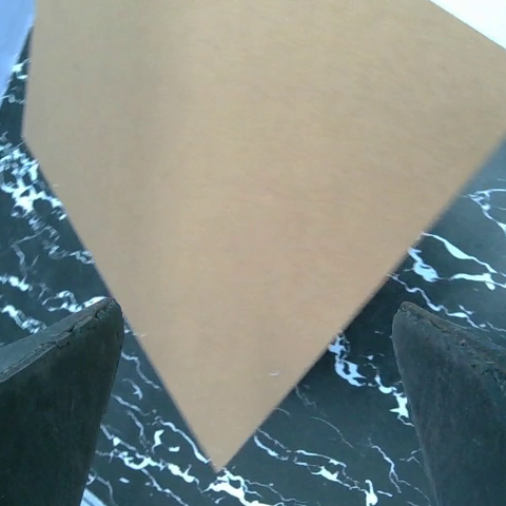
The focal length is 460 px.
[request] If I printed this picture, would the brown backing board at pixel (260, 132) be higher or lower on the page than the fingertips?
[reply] Higher.
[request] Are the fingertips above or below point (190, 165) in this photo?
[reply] Below.
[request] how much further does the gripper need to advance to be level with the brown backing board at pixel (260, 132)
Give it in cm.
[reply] Approximately 11.2 cm.
